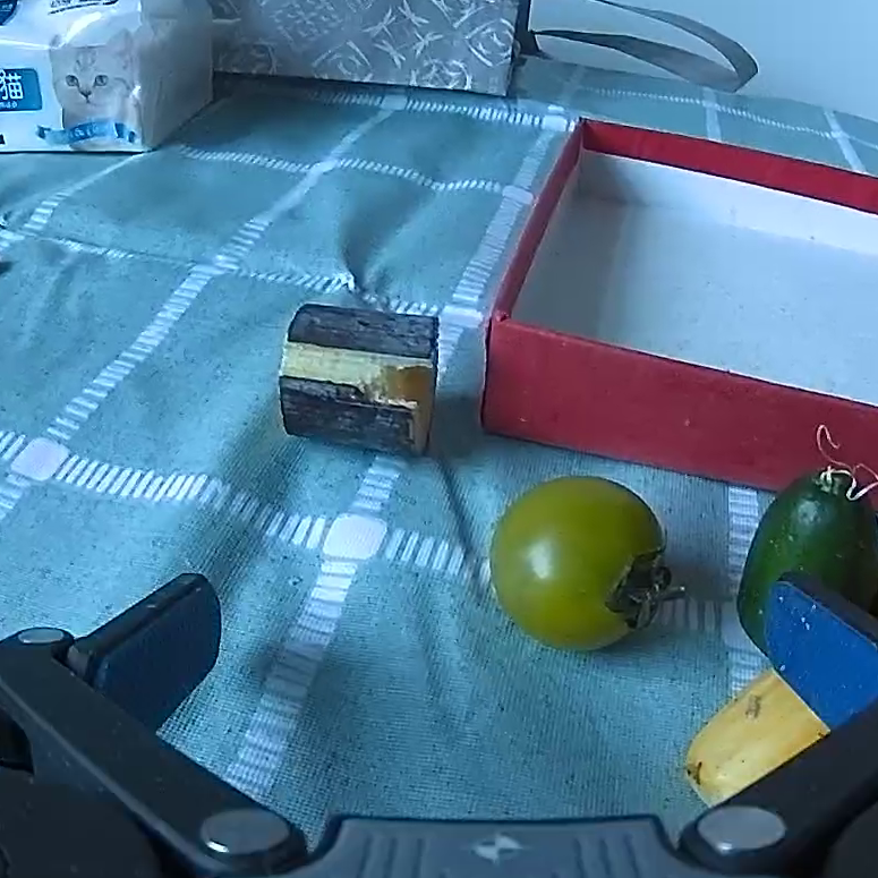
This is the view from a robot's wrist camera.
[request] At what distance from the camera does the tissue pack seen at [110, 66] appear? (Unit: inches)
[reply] Approximately 13.3 in
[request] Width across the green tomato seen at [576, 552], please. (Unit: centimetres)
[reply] Approximately 3.3 cm
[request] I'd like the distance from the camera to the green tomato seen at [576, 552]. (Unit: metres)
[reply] Approximately 0.155 m
